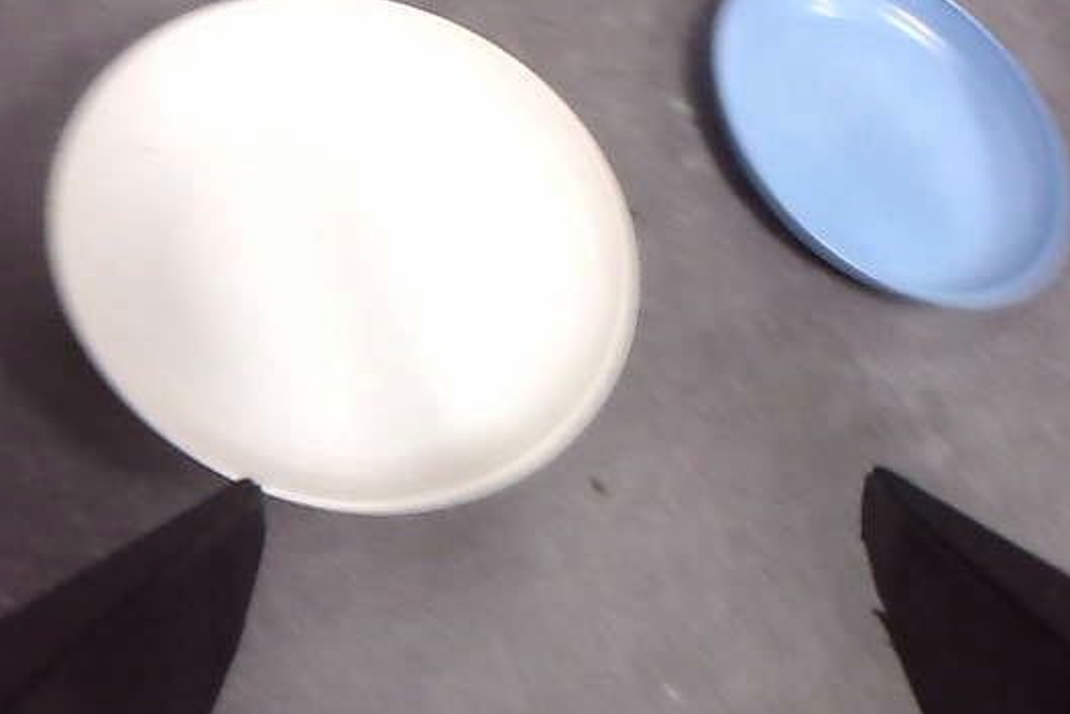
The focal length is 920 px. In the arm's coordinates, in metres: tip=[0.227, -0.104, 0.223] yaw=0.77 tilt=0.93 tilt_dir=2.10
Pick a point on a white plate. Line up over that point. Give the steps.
White plate: at (344, 249)
Where the gripper would land: (375, 691)
Gap right in the image ≈ -0.028 m
Gap up in the image ≈ 0.150 m
Image right, in the arm's axes = (cos(yaw), sin(yaw)) = (cos(0.77), sin(0.77)) = (0.718, 0.696)
Image up, in the arm's axes = (-sin(yaw), cos(yaw)) = (-0.696, 0.718)
Move = gap right × image right + gap up × image up = -0.028 × (0.718, 0.696) + 0.150 × (-0.696, 0.718) = (-0.125, 0.088) m
Goal = tip + move = (0.227, -0.104) + (-0.125, 0.088) = (0.102, -0.016) m
Distance to move = √((-0.125)² + 0.088²) = 0.153 m
Lined up before moving (within 0.02 m)? 0.153 ≥ 0.02, so no
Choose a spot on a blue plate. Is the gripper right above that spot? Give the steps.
Blue plate: at (896, 125)
Where the gripper would land: (375, 691)
Gap right in the image ≈ 0.240 m
Gap up in the image ≈ 0.277 m
Image right, in the arm's axes = (cos(yaw), sin(yaw)) = (cos(0.77), sin(0.77)) = (0.718, 0.696)
Image up, in the arm's axes = (-sin(yaw), cos(yaw)) = (-0.696, 0.718)
Move = gap right × image right + gap up × image up = 0.240 × (0.718, 0.696) + 0.277 × (-0.696, 0.718) = (-0.020, 0.366) m
Goal = tip + move = (0.227, -0.104) + (-0.020, 0.366) = (0.207, 0.262) m
Distance to move = √((-0.020)² + 0.366²) = 0.367 m
Lined up (within 0.02 m)? 0.367 ≥ 0.02, so no
